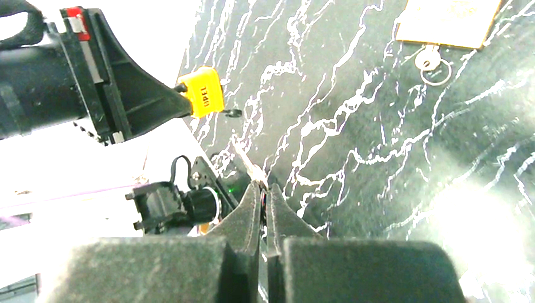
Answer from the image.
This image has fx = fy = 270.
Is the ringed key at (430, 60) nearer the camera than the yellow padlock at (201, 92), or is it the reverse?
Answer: The ringed key.
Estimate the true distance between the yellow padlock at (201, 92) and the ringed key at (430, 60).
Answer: 9 inches.
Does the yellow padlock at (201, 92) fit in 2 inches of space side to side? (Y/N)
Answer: Y.
